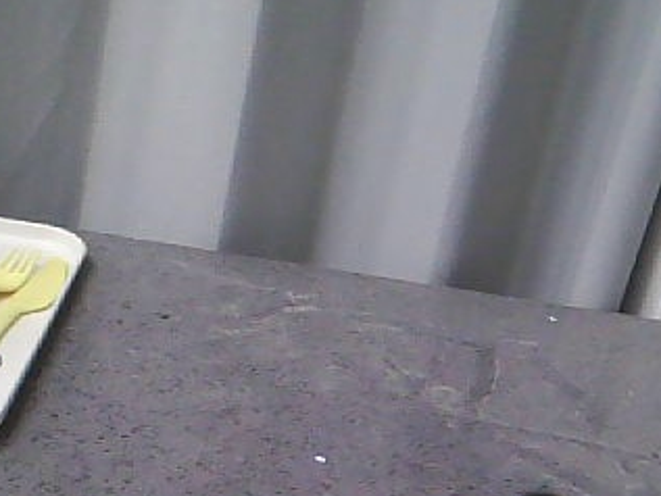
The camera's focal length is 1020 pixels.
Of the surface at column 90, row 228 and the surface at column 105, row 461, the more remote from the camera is the surface at column 90, row 228.
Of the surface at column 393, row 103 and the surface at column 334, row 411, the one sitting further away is the surface at column 393, row 103.
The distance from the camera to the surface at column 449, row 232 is 75.2 cm.
